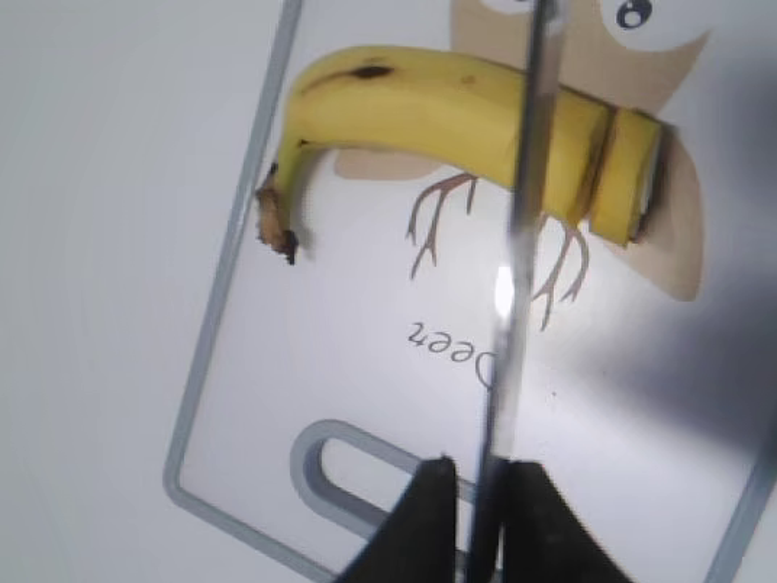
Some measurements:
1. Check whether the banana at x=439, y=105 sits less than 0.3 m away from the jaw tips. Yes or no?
Yes.
